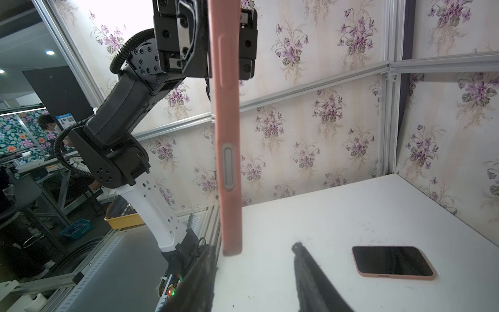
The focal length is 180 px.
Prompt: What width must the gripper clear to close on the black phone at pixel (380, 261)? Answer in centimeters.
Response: 7.4 cm

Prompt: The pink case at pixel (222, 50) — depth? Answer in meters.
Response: 0.069 m

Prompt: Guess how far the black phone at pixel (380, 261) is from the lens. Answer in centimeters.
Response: 43.3 cm

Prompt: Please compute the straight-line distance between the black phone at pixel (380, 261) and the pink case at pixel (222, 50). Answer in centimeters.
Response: 56.8 cm

